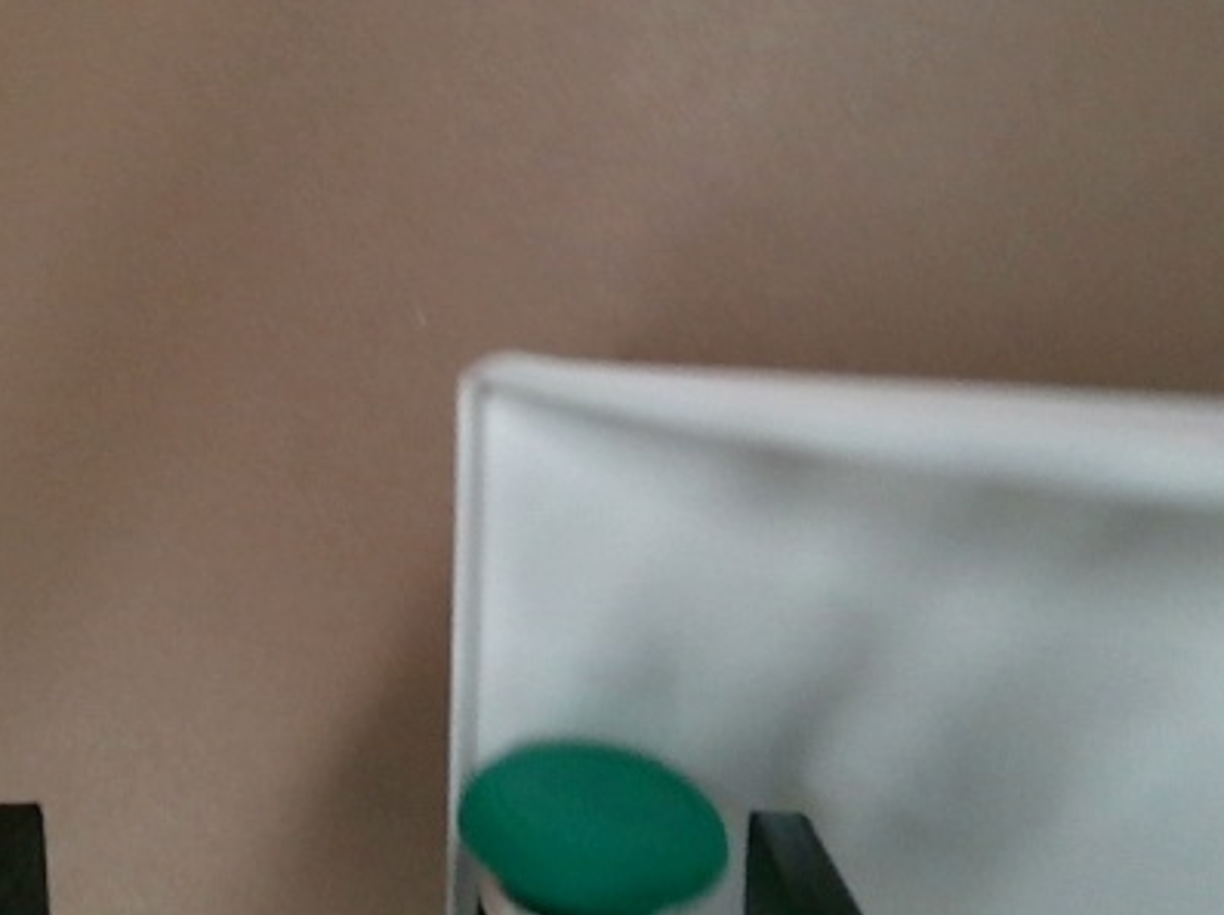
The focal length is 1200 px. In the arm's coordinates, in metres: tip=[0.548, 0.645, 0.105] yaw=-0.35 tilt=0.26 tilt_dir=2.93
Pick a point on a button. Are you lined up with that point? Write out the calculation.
Button: pixel (593, 848)
Spot straight below the gripper: (509, 678)
Error right in the picture ≈ 0.026 m
Error up in the picture ≈ 0.000 m
Picture right, in the arm's axes = (cos(yaw), sin(yaw)) = (cos(-0.35), sin(-0.35)) = (0.939, -0.343)
Picture up, in the arm's axes = (-sin(yaw), cos(yaw)) = (0.343, 0.939)
Move = error right · picture right + error up · picture up = 0.026 · (0.939, -0.343) + 0.000 · (0.343, 0.939) = (0.024, -0.009) m
Target = tip + move = (0.548, 0.645) + (0.024, -0.009) = (0.572, 0.636) m
Distance to move = √(0.024² + (-0.009)²) = 0.026 m
Lined up (within 0.02 m)? 0.026 ≥ 0.02, so no
